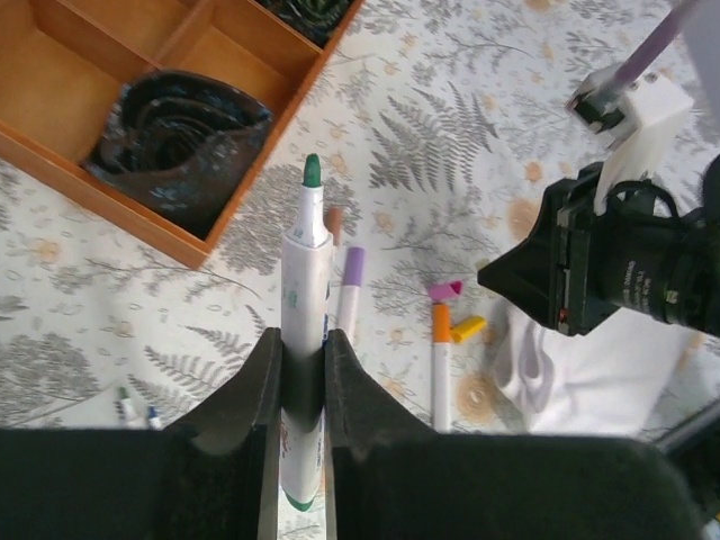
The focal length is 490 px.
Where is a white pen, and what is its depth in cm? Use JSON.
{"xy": [308, 239], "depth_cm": 11.1}
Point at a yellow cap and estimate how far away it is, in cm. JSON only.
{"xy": [467, 329], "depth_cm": 39.2}
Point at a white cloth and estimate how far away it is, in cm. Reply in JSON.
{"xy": [583, 383], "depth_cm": 41.4}
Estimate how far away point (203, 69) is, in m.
0.356
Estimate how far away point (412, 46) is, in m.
0.440
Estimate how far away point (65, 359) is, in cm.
29.0
